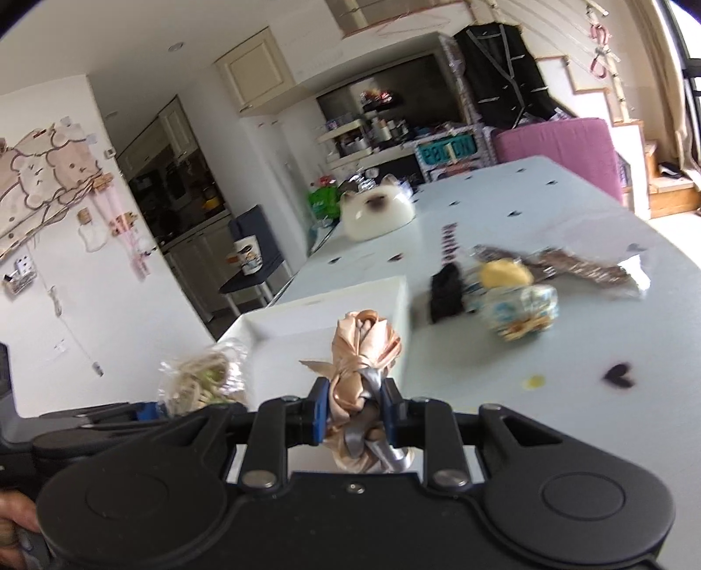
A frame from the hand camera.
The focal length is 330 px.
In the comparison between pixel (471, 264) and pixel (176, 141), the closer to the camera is pixel (471, 264).
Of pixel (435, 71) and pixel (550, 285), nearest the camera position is pixel (550, 285).
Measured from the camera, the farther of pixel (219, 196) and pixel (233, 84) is pixel (219, 196).
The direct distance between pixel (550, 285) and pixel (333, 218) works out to 2.26 metres.
